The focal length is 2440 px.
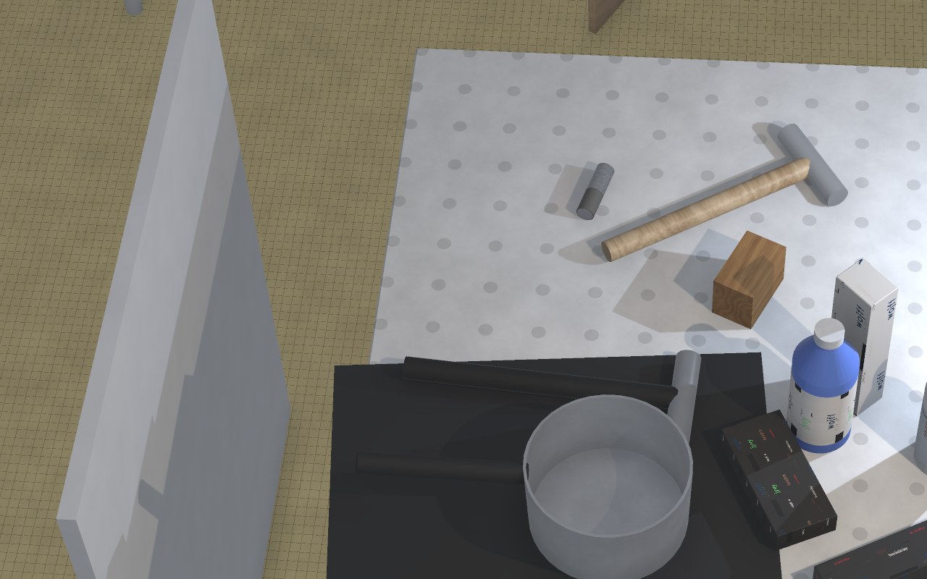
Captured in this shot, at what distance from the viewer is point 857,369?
96.78 inches

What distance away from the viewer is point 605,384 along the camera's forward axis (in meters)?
2.578

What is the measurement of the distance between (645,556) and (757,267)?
37.3cm

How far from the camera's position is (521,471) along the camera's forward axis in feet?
7.994

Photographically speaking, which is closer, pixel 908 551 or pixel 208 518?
pixel 908 551

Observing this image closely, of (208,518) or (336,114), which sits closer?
(208,518)

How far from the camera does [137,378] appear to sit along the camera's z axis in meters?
2.627

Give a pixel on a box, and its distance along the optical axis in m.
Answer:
(778,480), 2.492 m

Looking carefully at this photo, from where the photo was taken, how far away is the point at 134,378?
261.0 centimetres

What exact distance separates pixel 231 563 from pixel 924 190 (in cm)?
105.3

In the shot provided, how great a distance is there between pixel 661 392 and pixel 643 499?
123 millimetres

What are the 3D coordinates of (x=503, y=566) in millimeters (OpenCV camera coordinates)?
(41, 282, 2480)

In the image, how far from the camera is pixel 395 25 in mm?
4053

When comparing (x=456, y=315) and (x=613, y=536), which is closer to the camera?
(x=613, y=536)

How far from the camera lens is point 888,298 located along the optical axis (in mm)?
2427

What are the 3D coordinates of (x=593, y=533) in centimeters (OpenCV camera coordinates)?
(13.3, 25.0, 249.4)

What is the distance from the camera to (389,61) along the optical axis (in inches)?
157.72

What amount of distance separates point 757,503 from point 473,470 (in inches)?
11.73
